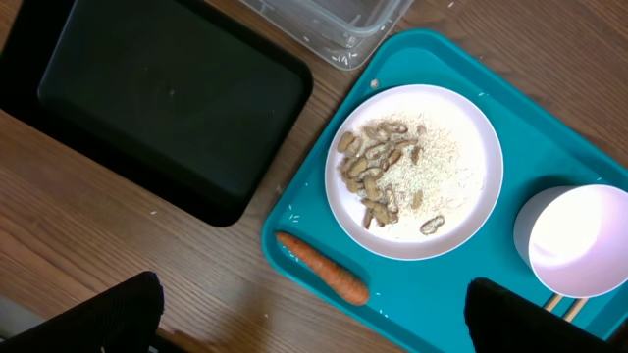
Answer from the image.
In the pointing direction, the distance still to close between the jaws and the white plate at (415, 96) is 266 mm.
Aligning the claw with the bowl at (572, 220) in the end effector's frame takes 285 mm to the right and 124 mm down.
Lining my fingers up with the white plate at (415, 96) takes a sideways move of 105 mm to the right.
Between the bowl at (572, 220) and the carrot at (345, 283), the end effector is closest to the carrot.
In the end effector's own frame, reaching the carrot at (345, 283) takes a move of 33 mm to the right, 187 mm down and 192 mm forward.
